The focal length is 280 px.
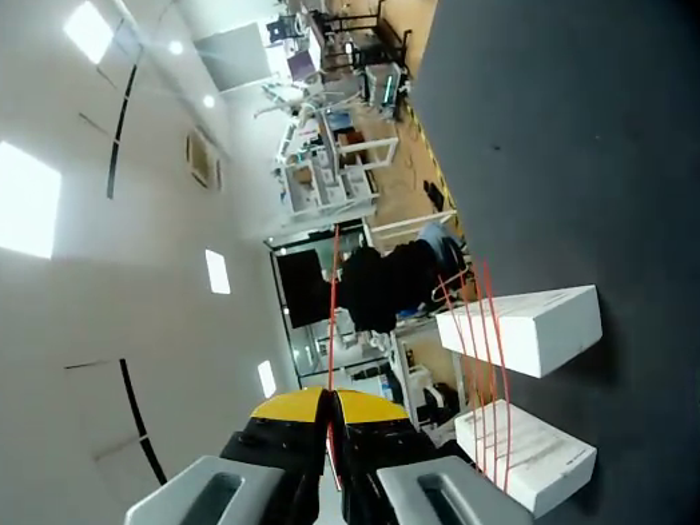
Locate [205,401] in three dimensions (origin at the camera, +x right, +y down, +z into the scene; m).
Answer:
(-1.489, 1.452, 2.393)

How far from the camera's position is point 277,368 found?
17.252 ft

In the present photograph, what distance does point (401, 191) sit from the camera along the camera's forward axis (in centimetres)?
338.5

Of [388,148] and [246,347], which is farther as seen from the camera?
[246,347]

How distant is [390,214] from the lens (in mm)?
4254

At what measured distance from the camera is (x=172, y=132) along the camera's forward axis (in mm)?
2804

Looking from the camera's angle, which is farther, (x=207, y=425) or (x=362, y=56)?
(x=207, y=425)

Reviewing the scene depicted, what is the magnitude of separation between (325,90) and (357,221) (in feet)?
11.706

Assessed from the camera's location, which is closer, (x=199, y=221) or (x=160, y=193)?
(x=160, y=193)

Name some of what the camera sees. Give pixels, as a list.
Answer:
- band [334, 301]

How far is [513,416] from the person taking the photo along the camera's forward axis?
377mm

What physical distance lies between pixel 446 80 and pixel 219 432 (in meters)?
3.380

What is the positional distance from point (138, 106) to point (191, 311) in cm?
237.4

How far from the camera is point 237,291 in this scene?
420.4 cm

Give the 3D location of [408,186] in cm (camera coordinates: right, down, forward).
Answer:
(66.1, -85.6, 305.6)

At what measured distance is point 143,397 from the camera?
59.59 inches

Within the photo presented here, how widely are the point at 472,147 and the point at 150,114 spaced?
3.390 meters

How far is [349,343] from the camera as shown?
3.414m
